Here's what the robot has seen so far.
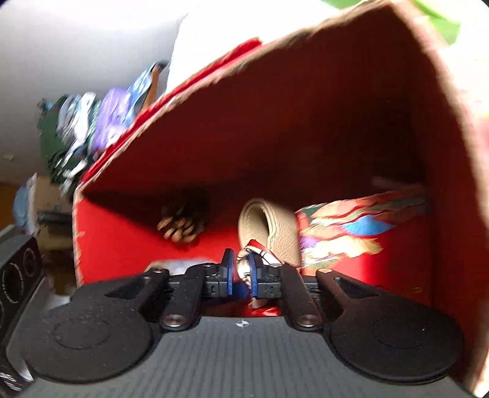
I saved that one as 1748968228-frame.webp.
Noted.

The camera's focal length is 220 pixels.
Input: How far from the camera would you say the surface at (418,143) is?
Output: 3.6 inches
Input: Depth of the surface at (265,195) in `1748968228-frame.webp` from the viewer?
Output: 8.2 inches
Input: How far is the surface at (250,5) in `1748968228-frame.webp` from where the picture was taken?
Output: 10.2 inches
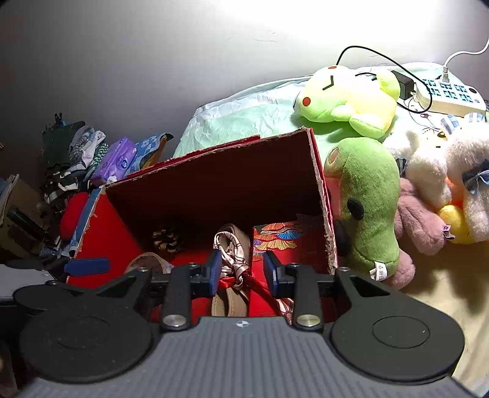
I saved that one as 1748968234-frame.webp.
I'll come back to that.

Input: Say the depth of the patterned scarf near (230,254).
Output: 9.8 inches
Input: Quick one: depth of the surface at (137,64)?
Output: 21.9 inches
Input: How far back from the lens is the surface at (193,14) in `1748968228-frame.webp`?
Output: 13.9 inches
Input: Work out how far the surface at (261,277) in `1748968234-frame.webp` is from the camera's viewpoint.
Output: 8.9 inches
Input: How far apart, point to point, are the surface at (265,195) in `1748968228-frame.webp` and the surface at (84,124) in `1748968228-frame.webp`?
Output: 23.1 inches
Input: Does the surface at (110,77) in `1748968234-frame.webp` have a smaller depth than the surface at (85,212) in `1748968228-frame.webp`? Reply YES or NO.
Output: NO
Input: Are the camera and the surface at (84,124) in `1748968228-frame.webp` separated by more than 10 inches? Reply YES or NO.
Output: YES
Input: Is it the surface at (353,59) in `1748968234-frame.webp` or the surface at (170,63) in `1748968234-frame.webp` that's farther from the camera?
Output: the surface at (170,63) in `1748968234-frame.webp`
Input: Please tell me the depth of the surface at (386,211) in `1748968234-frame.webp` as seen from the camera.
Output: 6.4 inches
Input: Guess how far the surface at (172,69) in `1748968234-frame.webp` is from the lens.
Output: 22.5 inches
